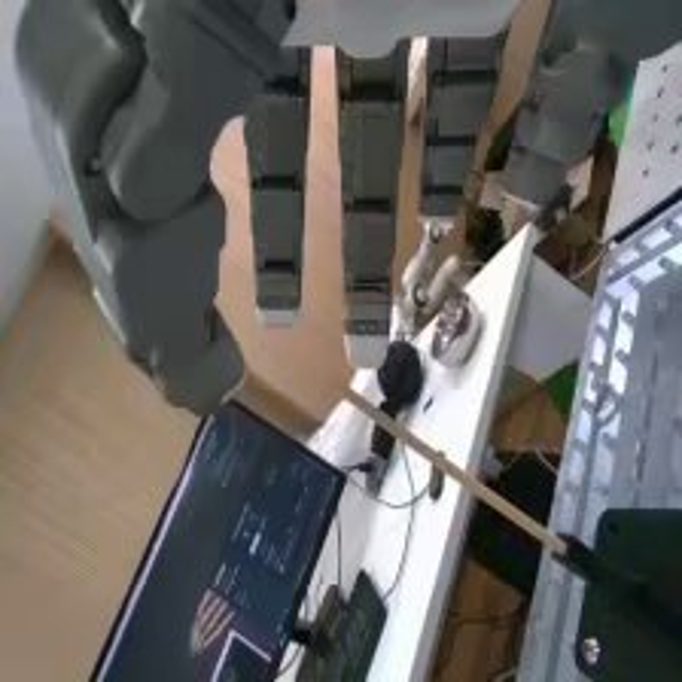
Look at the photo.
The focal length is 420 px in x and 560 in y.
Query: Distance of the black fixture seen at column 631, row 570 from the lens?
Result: 20.8 cm
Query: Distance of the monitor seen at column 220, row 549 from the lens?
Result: 85.4 cm
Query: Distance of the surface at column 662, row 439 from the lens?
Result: 24.8 cm
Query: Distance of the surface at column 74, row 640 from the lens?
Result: 217.8 cm
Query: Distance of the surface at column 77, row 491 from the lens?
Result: 233.8 cm
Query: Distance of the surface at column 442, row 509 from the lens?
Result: 60.4 cm
